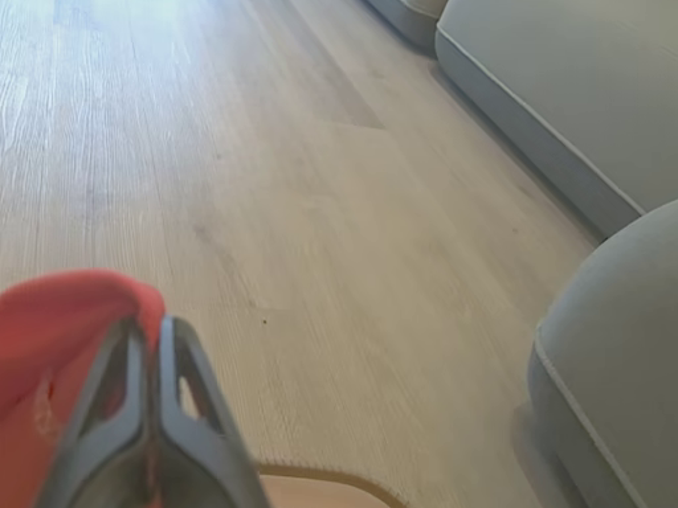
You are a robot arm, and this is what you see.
Would you say the spot at pixel (404, 4) sits under 1 metre away from the camera? Answer in JSON.

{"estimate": false}

I'm trying to figure out how much farther back the spot at pixel (611, 31) is than the spot at pixel (253, 277). Any idea? Report lengths in metres. Answer in JSON.

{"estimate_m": 0.44}

Given 2 metres, is the spot at pixel (228, 126) nearer the camera than that? Answer in JSON.

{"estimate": true}

Work out how far the spot at pixel (68, 41) is from the camera's viewpoint. Report lengths in metres. Answer in JSON.

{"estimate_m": 1.34}

how far away is the spot at pixel (322, 218) from the camera in this shot
Report lengths in metres. Answer in JSON.

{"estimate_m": 1.12}

What's the straight distance from the spot at pixel (404, 4) over to the spot at pixel (322, 218)? Report lengths in metres. Answer in JSON.

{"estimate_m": 1.14}

Please report the distance between the lens and the spot at pixel (638, 111). Report lengths in metres. Answer in JSON.

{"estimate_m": 1.27}

